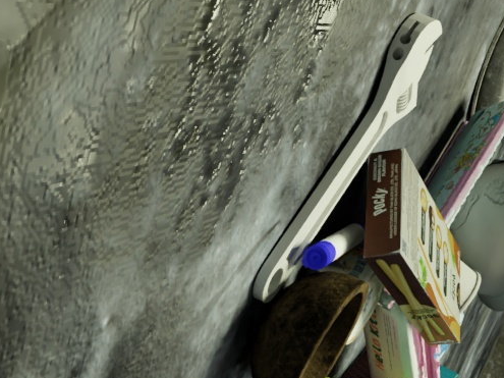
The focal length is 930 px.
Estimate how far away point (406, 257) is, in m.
0.825
